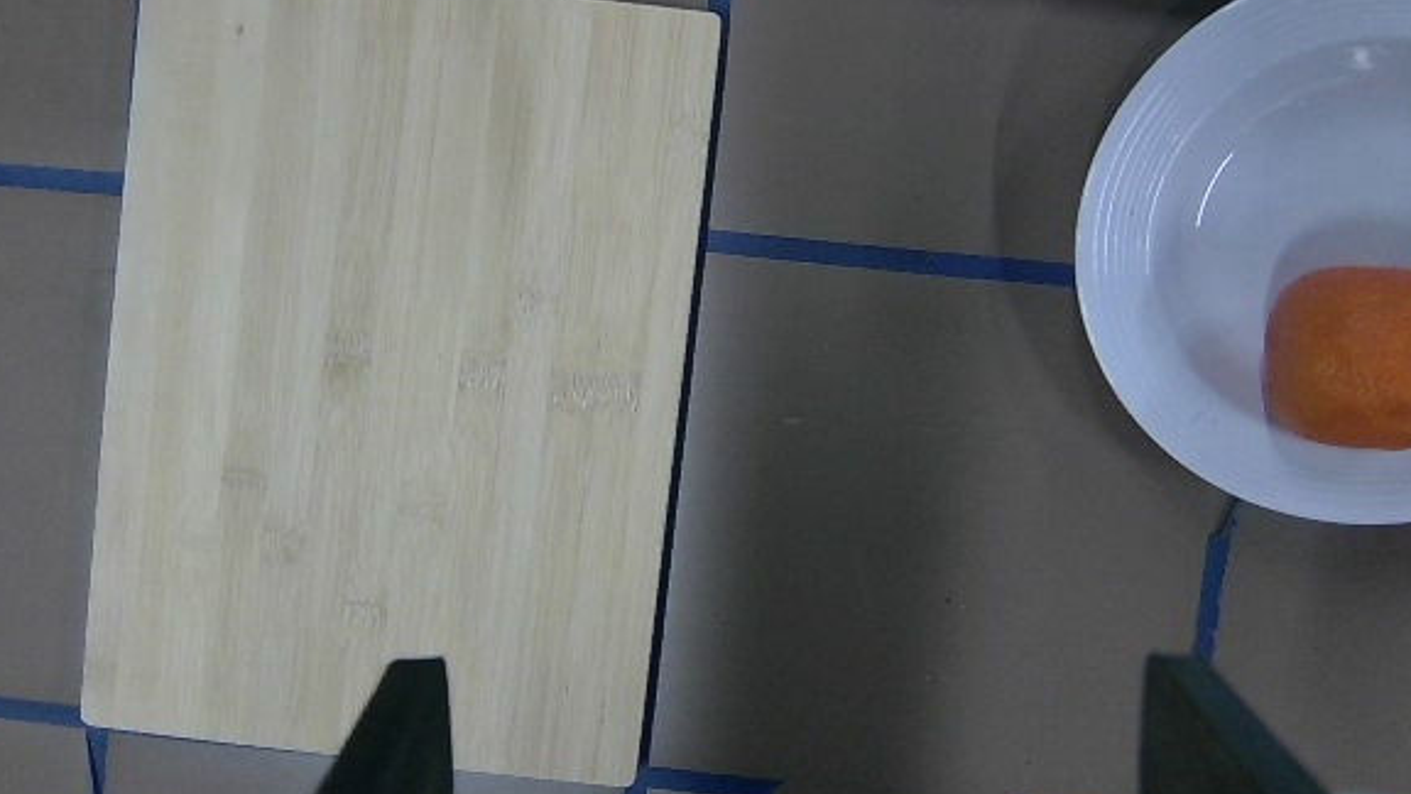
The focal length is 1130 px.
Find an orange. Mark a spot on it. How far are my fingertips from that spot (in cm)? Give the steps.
Where the fingertips would meet: pixel (785, 685), depth: about 16.0 cm
Orange: pixel (1368, 361), depth: about 43.8 cm
Forward = object depth - fingertip depth = 43.8 - 16.0 = 27.8 cm
Right of the fingertips: about 24.6 cm
Down from the fingertips: about -2.4 cm
Total distance = sqrt(forward^2 + right^2 + down^2) = sqrt(27.8^2 + 24.6^2 + (-2.4)^2) = 37.2 cm
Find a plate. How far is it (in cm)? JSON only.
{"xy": [1297, 138], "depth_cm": 47.5}
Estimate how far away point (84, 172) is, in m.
0.48
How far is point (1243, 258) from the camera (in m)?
0.48
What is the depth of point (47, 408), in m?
0.49
